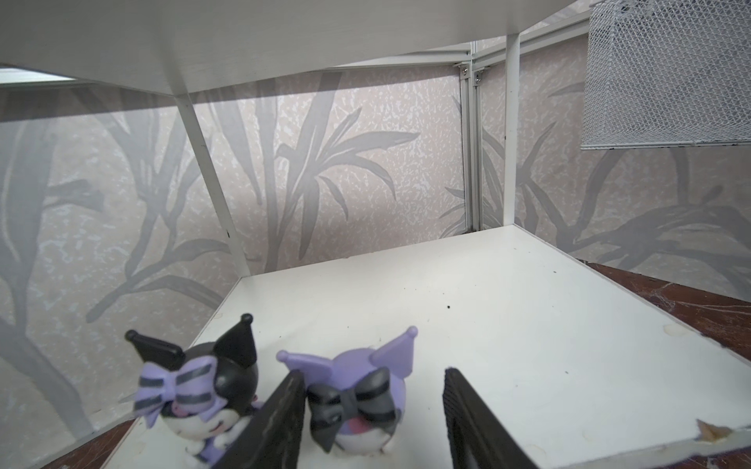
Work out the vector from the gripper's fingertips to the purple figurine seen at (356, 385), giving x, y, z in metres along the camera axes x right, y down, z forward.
(-0.005, -0.004, -0.007)
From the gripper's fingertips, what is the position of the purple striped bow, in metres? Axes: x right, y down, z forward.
(-0.065, -0.001, -0.003)
